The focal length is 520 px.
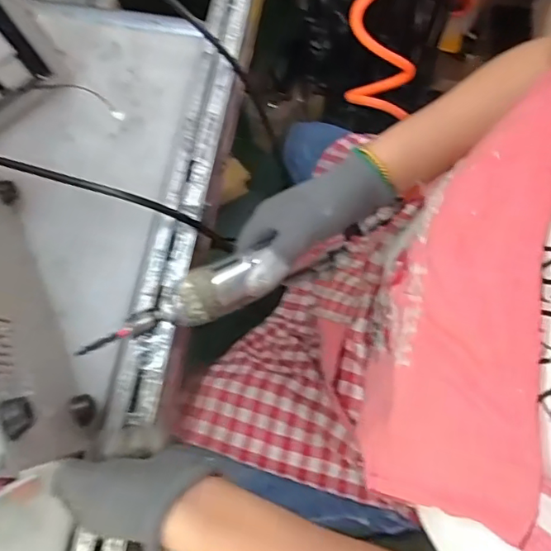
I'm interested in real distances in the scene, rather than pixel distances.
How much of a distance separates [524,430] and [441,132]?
23.6 centimetres

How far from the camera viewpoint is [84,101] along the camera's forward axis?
56.3cm

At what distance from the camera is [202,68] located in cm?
56.2

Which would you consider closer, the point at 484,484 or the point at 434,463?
the point at 484,484

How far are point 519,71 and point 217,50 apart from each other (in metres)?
0.320

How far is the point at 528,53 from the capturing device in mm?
386

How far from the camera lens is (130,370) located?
506 millimetres

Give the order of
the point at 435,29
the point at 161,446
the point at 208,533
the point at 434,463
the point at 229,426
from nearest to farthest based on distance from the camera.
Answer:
the point at 434,463 → the point at 208,533 → the point at 161,446 → the point at 229,426 → the point at 435,29

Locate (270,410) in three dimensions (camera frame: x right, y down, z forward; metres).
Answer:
(-0.001, 0.132, 0.580)

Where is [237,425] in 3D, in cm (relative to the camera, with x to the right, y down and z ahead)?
(-3.5, 14.6, 58.3)

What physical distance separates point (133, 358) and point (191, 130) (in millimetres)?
235

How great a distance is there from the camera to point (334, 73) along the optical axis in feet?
3.226

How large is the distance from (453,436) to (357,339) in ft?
0.774

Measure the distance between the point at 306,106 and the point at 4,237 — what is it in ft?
2.712

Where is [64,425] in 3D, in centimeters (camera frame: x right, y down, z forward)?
(-17.3, 11.7, 48.5)

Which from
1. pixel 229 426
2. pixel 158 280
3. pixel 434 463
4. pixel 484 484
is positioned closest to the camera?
pixel 484 484

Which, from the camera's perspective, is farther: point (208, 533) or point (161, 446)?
point (161, 446)

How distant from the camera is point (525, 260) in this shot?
25.2cm

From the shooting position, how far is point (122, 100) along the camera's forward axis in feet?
1.828

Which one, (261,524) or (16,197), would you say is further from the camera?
(16,197)

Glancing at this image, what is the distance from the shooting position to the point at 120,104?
0.556 meters

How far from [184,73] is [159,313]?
28.8cm

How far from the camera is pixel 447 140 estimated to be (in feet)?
1.272
